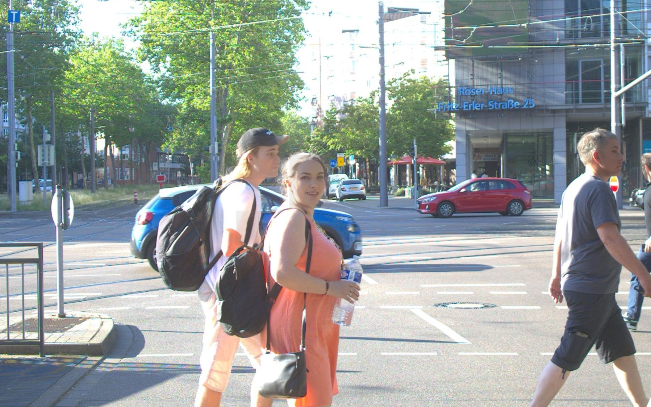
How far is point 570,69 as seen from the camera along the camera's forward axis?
6309 cm

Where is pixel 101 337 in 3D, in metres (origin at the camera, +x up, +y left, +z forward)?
(-1.21, 2.05, 11.33)

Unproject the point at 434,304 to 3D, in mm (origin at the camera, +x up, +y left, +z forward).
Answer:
(-1237, -1348, 15382)

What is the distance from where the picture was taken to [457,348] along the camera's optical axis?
11.3 m

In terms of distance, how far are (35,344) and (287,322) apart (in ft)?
18.7

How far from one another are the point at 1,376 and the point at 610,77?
56.4 m

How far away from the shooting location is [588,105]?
61.9m

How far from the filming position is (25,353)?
10.7 meters

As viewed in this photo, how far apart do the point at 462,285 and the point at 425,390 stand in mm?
8862

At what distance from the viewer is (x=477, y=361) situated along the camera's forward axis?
10.6 meters

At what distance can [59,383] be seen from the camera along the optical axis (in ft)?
30.4

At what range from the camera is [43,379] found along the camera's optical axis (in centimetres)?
942

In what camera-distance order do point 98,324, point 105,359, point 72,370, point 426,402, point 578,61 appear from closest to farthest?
point 426,402 → point 72,370 → point 105,359 → point 98,324 → point 578,61

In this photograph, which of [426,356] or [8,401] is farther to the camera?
[426,356]

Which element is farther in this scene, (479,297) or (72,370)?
(479,297)

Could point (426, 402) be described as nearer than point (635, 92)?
Yes

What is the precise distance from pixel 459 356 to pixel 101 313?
5284 mm

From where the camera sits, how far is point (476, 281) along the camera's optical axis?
726 inches

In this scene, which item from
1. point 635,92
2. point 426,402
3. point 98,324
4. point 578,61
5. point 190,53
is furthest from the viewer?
point 190,53

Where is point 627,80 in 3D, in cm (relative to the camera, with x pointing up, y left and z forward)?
(577, -1431, 5868)

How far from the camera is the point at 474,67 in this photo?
6510 centimetres

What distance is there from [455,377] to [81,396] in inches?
113

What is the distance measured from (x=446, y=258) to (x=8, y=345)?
14.4 metres
